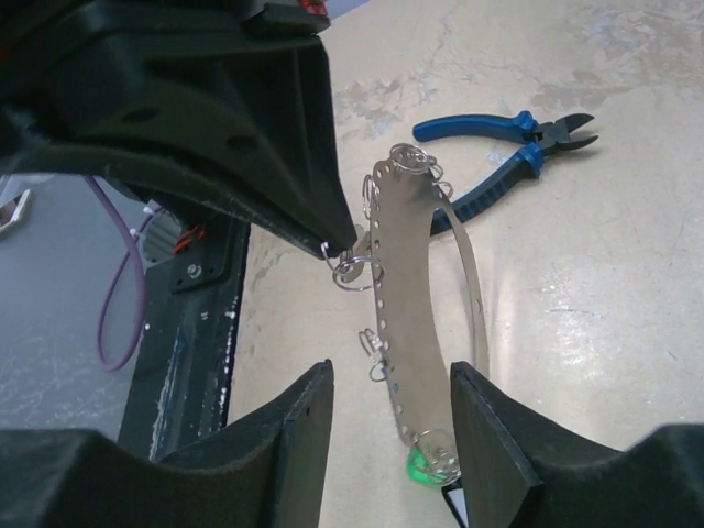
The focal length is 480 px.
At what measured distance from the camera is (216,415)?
389mm

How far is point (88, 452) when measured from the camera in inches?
1.43

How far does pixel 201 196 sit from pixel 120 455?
12.8 centimetres

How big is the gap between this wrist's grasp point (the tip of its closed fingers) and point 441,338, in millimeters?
182

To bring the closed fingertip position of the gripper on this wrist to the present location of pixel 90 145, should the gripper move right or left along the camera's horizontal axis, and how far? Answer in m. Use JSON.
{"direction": "left", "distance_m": 0.074}

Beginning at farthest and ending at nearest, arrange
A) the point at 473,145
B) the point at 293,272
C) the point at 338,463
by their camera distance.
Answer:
the point at 293,272, the point at 473,145, the point at 338,463

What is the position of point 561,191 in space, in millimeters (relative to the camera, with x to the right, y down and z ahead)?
(149, -51, 328)

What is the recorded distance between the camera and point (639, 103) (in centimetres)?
32.9

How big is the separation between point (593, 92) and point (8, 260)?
78.0 cm

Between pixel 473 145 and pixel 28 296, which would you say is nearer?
pixel 473 145

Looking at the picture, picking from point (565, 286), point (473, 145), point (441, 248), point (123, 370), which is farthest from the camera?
point (123, 370)

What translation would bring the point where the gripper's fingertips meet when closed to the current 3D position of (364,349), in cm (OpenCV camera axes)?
(-0.3, 3.4, 20.3)

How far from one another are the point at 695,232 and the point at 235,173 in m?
0.270

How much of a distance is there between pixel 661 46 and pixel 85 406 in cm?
58.6

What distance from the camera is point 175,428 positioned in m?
0.403

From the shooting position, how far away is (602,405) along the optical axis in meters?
0.251

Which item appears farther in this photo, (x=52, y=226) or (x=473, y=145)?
(x=52, y=226)

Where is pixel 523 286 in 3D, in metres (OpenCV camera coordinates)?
(0.114, 0.015, 0.309)

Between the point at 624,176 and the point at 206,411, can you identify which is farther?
the point at 206,411

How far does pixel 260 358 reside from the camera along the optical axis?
0.398m

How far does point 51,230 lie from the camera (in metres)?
0.701

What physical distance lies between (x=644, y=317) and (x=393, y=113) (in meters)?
0.298

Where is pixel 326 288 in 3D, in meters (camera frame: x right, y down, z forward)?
(-0.020, 0.020, 0.398)

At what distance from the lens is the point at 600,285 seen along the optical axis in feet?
0.927

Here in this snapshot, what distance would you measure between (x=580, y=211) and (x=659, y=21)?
184 millimetres

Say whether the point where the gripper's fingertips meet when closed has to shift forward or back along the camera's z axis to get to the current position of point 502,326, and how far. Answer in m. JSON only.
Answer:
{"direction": "forward", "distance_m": 0.156}

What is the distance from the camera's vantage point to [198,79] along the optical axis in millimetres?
125
